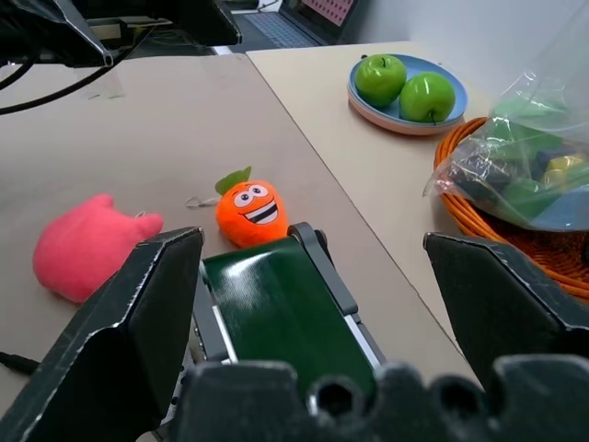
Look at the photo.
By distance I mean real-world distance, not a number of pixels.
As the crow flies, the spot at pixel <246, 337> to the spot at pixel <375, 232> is 215 mm.
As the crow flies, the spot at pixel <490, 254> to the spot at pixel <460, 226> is 301 mm.
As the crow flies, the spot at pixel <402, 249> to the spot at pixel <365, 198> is 82 mm.
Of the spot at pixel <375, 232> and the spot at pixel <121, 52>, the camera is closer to the spot at pixel <121, 52>.
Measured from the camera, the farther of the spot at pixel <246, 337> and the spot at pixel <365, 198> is the spot at pixel <365, 198>.
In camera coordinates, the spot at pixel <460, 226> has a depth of 348 mm.
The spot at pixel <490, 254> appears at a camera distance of 73 mm.
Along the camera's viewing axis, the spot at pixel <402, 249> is 398 mm out.
